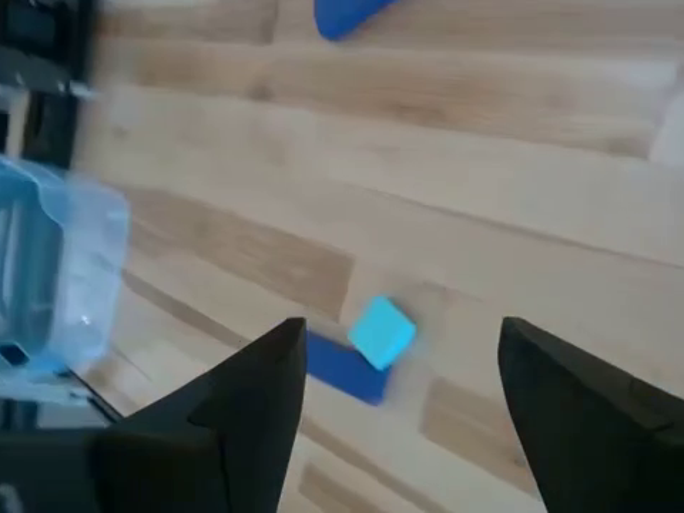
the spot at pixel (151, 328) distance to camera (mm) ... 446
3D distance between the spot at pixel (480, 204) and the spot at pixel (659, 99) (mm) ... 94
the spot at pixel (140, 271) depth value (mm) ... 455
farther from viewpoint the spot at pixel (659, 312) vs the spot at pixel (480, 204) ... spot at pixel (480, 204)
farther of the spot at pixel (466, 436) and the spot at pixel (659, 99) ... spot at pixel (466, 436)
